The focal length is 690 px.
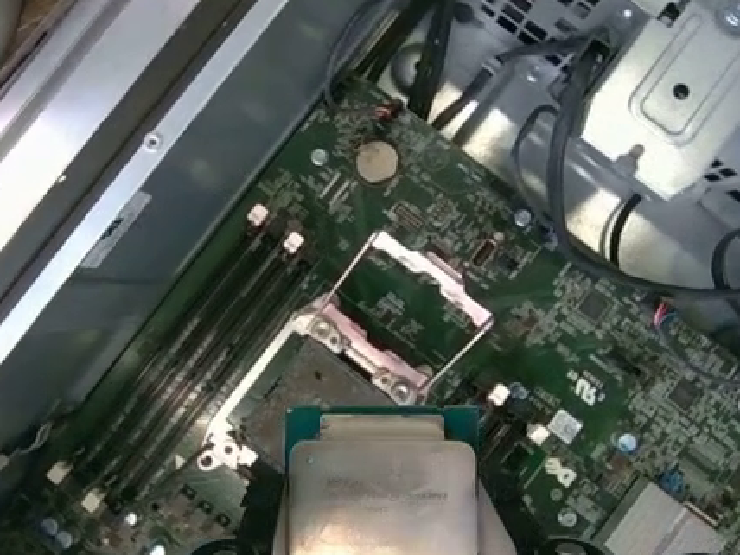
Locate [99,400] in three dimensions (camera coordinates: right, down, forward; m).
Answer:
(-0.128, 0.058, 0.322)

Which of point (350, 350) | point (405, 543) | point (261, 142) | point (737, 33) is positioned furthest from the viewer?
point (350, 350)

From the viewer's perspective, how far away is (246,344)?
321mm

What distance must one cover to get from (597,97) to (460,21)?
124mm

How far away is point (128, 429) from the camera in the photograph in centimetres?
32.1

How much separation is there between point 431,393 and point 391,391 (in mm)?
20

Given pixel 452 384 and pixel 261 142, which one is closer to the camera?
pixel 261 142

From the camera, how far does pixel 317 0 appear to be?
21.9 cm

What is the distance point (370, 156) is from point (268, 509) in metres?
0.211

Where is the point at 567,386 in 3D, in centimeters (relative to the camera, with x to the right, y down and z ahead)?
(9.2, 5.1, 32.7)

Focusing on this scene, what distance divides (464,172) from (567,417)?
12.5cm

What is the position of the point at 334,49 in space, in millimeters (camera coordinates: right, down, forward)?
(-15, -97, 288)

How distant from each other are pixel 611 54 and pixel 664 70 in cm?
2.5

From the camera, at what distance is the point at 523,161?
34.1cm

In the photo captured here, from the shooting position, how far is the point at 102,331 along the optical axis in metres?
0.284

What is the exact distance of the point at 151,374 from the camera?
0.322 m

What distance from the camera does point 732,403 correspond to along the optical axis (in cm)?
32.8

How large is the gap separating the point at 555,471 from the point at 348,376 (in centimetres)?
10.6

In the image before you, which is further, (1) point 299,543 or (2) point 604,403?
(2) point 604,403

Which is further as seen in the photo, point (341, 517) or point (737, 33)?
point (737, 33)

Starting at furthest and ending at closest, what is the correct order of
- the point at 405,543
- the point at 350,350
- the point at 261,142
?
the point at 350,350 → the point at 261,142 → the point at 405,543

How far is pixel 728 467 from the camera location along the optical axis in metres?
0.328

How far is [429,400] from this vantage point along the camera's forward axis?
1.057 ft
